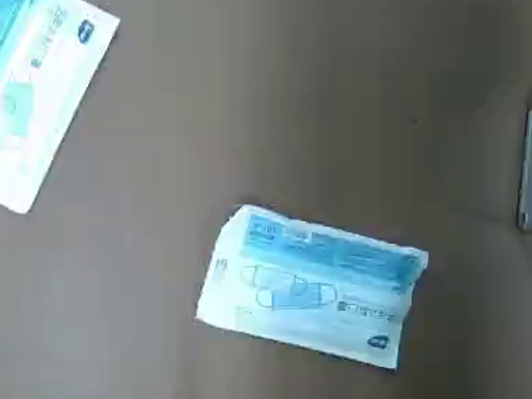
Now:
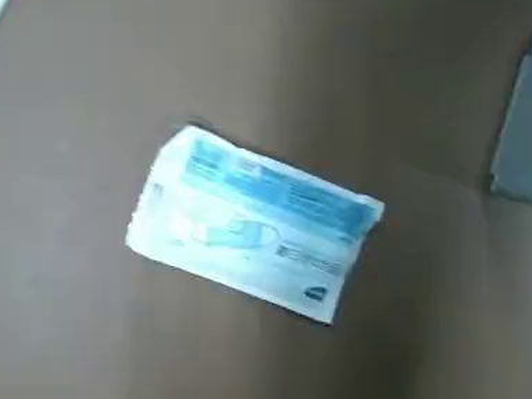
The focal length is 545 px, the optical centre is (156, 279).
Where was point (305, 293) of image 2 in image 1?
[369, 342]
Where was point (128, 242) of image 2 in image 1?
[197, 316]
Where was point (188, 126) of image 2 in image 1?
[244, 205]
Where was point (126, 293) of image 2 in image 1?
[201, 362]
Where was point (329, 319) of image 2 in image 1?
[394, 365]
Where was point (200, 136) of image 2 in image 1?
[255, 212]
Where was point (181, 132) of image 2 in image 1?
[238, 211]
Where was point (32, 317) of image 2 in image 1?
[114, 395]
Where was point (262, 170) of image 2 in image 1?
[314, 235]
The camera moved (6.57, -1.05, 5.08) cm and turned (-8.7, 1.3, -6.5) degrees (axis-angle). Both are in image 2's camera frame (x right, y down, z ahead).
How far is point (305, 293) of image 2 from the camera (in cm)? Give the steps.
In image 1: (369, 342)
Lens distortion: small
With the camera's turn undone = (369, 342) rotated by (8.7, -1.3, 6.5) degrees = (349, 282)
Parallax in x = 349 - 305 = 44 px
Pixels from centre = 349 - 156 = 193 px
Depth = (focal length * move right - pixels from centre * move ahead) / parallax = (545 * 6.57 - 193 * 5.08) / 44 = (3580.65 - 980.44) / 44 = 2600.21 / 44 = 59.1 cm
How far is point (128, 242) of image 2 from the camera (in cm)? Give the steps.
In image 1: (197, 316)
Lens distortion: small
With the camera's turn undone = (197, 316) rotated by (8.7, -1.3, 6.5) degrees = (185, 237)
Parallax in x = 185 - 128 = 57 px
Pixels from centre = 185 - 156 = 29 px
Depth = (focal length * move right - pixels from centre * move ahead) / parallax = (545 * 6.57 - 29 * 5.08) / 57 = (3580.65 - 147.32) / 57 = 3433.33 / 57 = 60.2 cm
